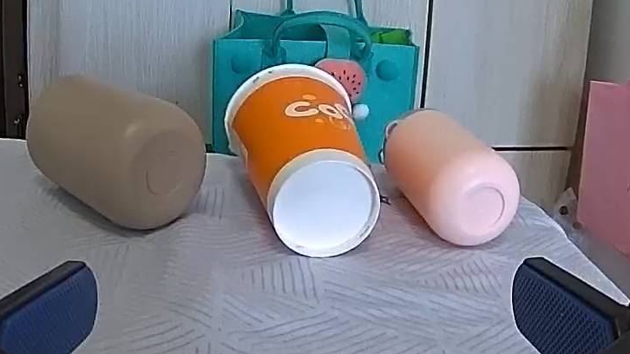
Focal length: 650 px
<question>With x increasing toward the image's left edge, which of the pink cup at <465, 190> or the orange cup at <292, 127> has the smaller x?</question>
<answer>The pink cup.</answer>
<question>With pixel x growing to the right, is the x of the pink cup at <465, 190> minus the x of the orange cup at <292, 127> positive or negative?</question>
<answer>Positive.</answer>
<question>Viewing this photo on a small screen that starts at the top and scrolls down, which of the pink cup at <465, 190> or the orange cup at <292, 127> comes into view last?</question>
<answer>The pink cup.</answer>
